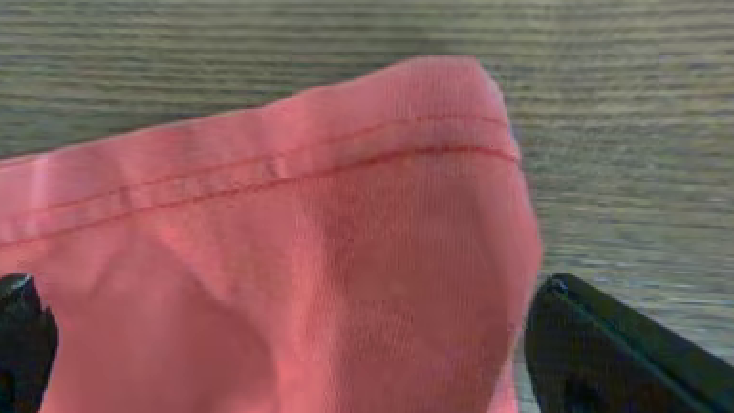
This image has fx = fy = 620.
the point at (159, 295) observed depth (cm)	13.3
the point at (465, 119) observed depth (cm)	12.8
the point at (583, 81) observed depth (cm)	13.9
